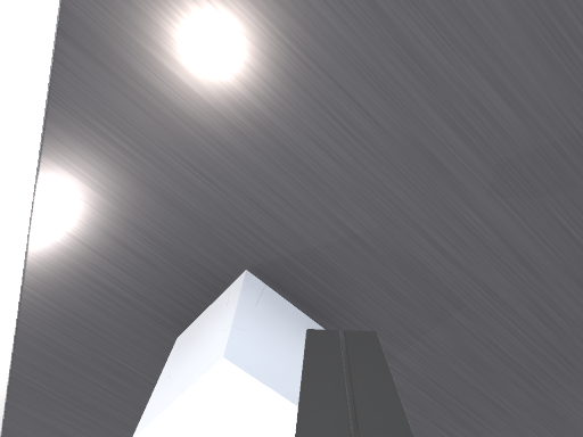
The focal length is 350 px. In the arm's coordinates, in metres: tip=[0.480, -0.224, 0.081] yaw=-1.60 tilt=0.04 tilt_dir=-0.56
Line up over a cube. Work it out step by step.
Cube: pixel (232, 369)
Where the gripper would land: (324, 241)
Gap right in the image ≈ -0.030 m
Gap up in the image ≈ -0.017 m
Image right, in the arm's axes = (cos(yaw), sin(yaw)) = (cos(-1.60), sin(-1.60)) = (-0.029, -1.000)
Image up, in the arm's axes = (-sin(yaw), cos(yaw)) = (1.000, -0.029)
Move = gap right × image right + gap up × image up = -0.030 × (-0.029, -1.000) + (-0.017) × (1.000, -0.029) = (-0.016, 0.030) m
New position = tip + move = (0.480, -0.224) + (-0.016, 0.030) = (0.464, -0.194) m
Distance to move = √((-0.016)² + 0.030²) = 0.034 m
Lined up already (within 0.02 m)? 0.034 ≥ 0.02, so no
